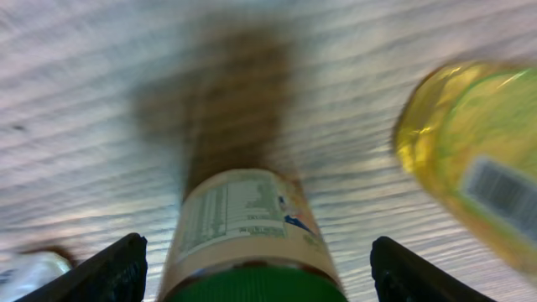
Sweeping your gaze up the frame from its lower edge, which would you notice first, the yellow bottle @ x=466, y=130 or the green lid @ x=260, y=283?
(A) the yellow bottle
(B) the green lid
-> B
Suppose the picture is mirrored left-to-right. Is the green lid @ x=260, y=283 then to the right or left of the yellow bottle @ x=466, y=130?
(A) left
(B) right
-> B
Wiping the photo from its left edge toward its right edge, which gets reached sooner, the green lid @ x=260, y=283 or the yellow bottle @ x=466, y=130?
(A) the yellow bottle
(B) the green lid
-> B
